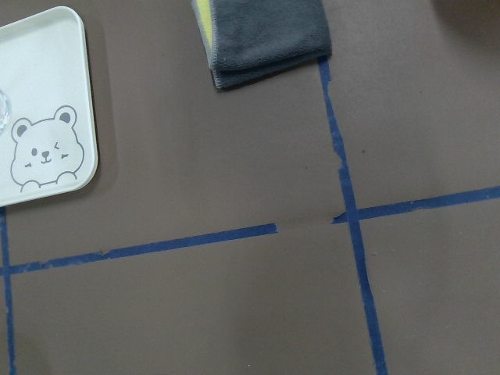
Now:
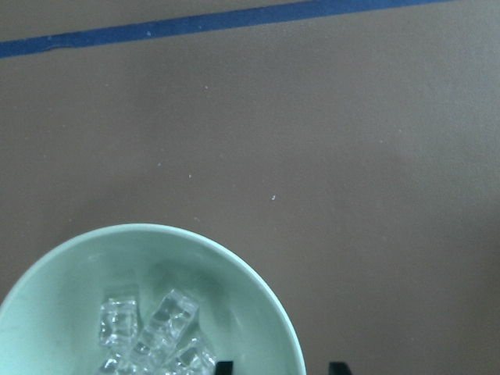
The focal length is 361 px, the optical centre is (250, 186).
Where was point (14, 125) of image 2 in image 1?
[394, 262]
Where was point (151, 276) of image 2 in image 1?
out of view
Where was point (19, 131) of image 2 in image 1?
[399, 266]
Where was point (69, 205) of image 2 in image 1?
[444, 317]
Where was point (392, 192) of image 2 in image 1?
out of view
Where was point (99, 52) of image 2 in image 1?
[452, 211]
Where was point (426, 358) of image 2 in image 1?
out of view
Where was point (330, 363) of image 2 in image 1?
out of view
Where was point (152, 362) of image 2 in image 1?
out of view
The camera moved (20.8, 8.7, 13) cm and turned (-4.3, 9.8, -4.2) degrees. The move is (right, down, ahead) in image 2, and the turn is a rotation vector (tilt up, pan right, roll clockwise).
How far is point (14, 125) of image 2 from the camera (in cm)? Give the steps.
Same point in image 1: (394, 262)
Lens distortion: small
With the camera's turn undone = (394, 262) rotated by (4.3, -9.8, 4.2) degrees = (321, 239)
Shift in x = 321 - 14 = 307 px
Pixels from centre = 321 - 250 = 71 px
Depth = (focal length · move right - pixels from centre · move ahead) / shift = (361 · 20.8 - 71 · 13) / 307 = (7508.8 - 923) / 307 = 6585.8 / 307 = 21.5 cm
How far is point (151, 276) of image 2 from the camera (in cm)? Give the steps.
Same point in image 1: out of view, so can't triangulate
Depth ≈ 19.3 cm
